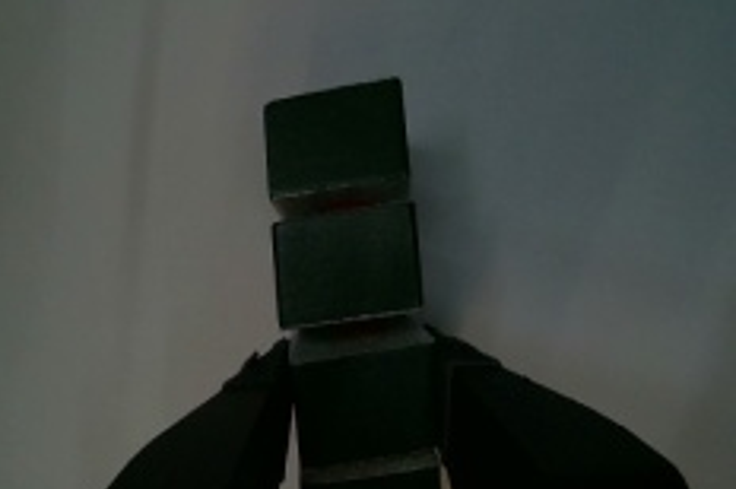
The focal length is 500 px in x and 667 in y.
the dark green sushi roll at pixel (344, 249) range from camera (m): 0.111
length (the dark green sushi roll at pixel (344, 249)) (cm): 3.2
